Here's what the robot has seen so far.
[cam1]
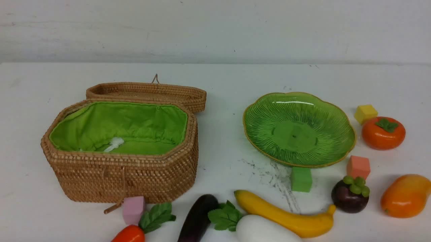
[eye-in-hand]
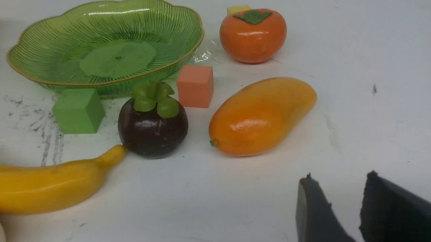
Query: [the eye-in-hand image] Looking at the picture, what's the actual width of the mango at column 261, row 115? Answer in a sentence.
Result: The mango at column 261, row 115 is approximately 6.5 centimetres in width.
